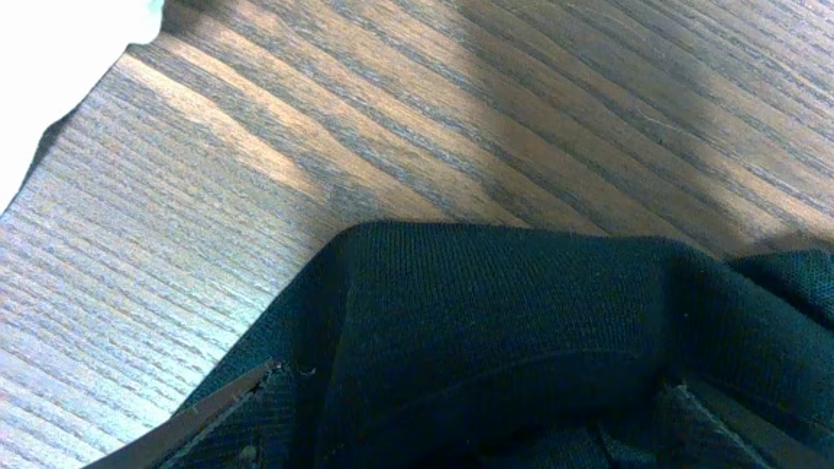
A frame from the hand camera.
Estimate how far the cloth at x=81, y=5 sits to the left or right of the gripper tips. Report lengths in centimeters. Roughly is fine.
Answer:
left: 9 cm
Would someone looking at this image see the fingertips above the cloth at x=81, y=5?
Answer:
no
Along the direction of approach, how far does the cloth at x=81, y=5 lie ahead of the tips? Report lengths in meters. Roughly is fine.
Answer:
0.06 m
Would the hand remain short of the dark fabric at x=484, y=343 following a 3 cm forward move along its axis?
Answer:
no
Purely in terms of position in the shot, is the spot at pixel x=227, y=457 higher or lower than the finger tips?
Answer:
lower
